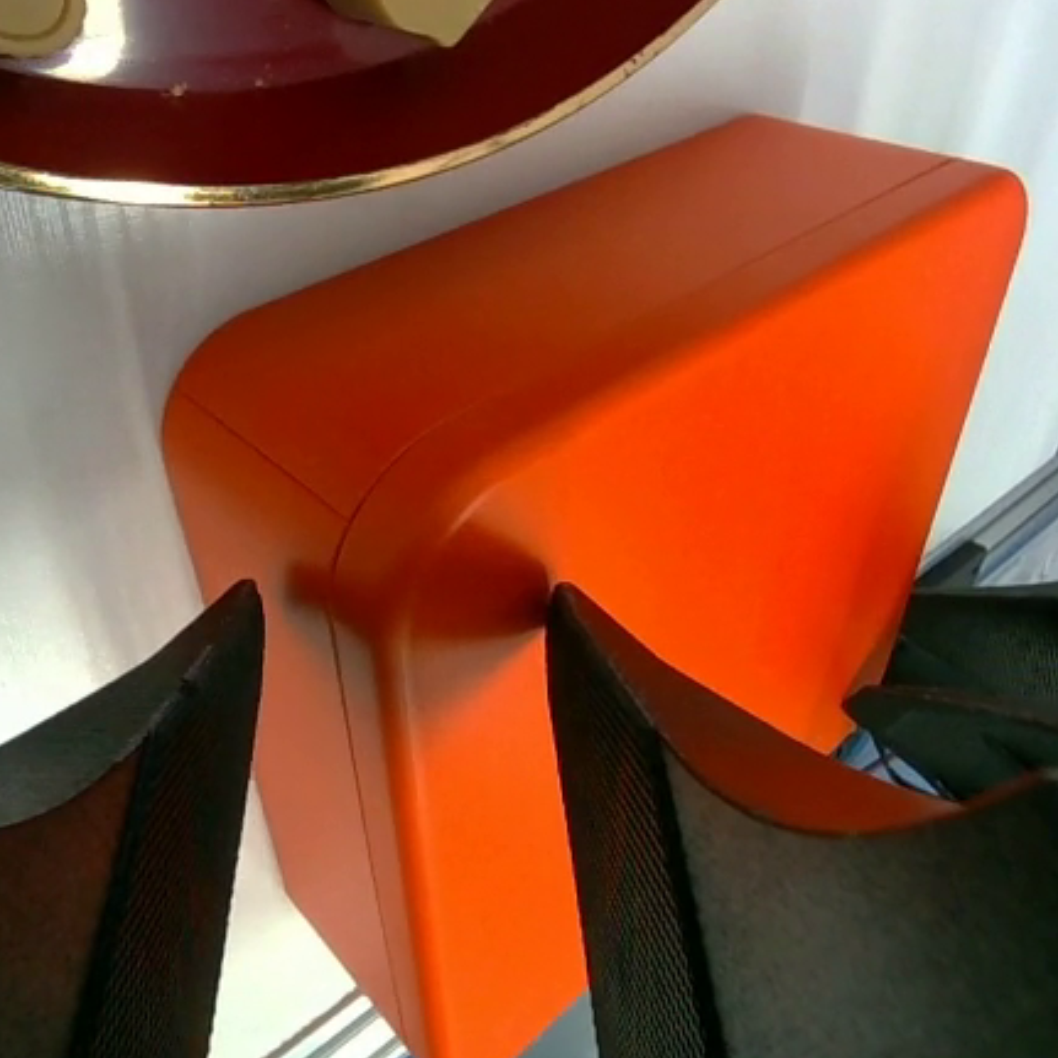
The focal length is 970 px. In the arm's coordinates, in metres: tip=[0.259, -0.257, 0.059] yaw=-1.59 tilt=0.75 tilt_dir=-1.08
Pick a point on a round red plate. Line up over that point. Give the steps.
Round red plate: pixel (209, 87)
Going straight down, the gripper lands at: (400, 609)
Error right in the image ≈ 0.000 m
Error up in the image ≈ 0.071 m
Image right, in the arm's axes = (cos(yaw), sin(yaw)) = (cos(-1.59), sin(-1.59)) = (-0.019, -1.000)
Image up, in the arm's axes = (-sin(yaw), cos(yaw)) = (1.000, -0.019)
Move = error right × image right + error up × image up = 0.000 × (-0.019, -1.000) + 0.071 × (1.000, -0.019) = (0.071, -0.001) m
New position = tip + move = (0.259, -0.257) + (0.071, -0.001) = (0.330, -0.258) m
Length of the move = √(0.071² + (-0.001)²) = 0.071 m
Lined up before moving (within 0.02 m)? 0.071 ≥ 0.02, so no
